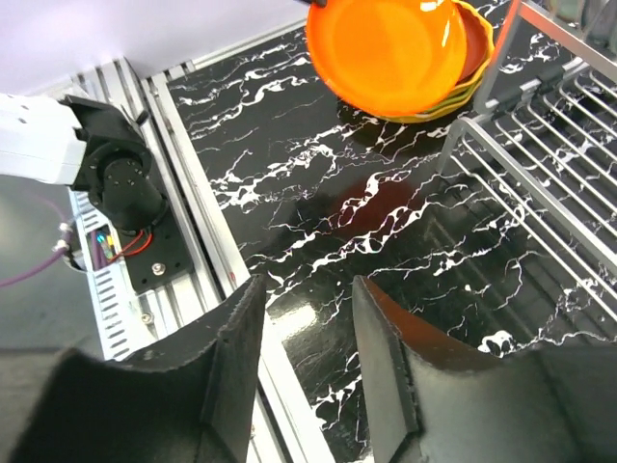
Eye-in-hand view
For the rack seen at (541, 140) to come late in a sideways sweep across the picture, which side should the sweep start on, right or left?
left
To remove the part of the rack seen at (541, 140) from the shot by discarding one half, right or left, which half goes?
right
